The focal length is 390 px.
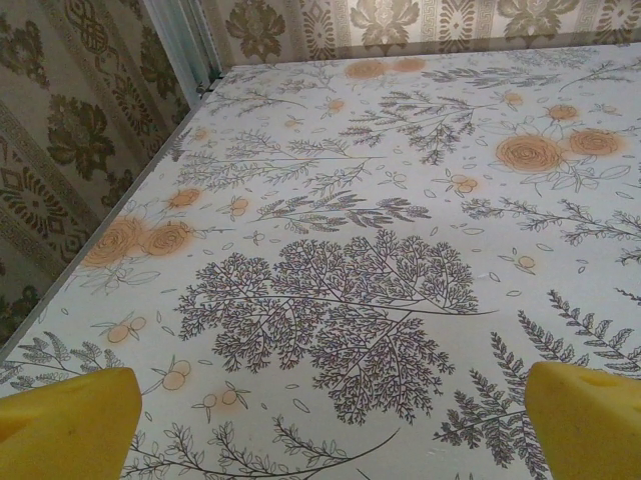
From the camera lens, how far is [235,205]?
26.4 centimetres

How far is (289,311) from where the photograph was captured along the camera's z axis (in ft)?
0.656

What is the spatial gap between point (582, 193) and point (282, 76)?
28.5 centimetres

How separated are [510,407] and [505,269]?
0.070 m

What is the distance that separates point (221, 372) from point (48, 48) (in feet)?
0.949

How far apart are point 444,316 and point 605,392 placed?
112mm

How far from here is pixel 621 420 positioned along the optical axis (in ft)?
0.212

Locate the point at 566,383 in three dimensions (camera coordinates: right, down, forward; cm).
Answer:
(4.9, 2.9, 7.8)

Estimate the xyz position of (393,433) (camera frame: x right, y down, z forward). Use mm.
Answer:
(27, 77, 154)

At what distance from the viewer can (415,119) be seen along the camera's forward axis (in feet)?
0.982

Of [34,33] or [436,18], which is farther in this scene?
[436,18]

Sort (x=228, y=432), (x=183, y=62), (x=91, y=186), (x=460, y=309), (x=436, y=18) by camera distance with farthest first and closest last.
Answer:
(x=183, y=62), (x=436, y=18), (x=91, y=186), (x=460, y=309), (x=228, y=432)

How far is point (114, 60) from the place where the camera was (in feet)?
1.172

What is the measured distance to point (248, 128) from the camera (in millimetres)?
329

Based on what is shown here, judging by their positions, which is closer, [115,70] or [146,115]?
[115,70]

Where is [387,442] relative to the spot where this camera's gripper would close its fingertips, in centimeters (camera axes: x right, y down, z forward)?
(2.3, 4.5, 5.8)

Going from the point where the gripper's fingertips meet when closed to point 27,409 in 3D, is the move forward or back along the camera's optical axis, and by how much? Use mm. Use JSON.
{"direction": "back", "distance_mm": 23}

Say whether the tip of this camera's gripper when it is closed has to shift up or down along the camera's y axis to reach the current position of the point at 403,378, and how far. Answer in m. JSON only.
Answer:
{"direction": "down", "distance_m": 0.025}

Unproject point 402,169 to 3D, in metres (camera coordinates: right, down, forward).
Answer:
(0.052, -0.048, 0.261)

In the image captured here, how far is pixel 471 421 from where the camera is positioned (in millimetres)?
152

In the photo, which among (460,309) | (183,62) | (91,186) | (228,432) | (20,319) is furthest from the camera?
(183,62)

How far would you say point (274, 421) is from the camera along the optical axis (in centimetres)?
16.4

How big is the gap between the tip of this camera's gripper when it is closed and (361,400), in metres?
0.079

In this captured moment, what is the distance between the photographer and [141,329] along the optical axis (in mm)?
207

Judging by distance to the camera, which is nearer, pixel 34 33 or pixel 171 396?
pixel 171 396

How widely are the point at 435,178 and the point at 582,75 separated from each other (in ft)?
0.559

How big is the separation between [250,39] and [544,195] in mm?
360
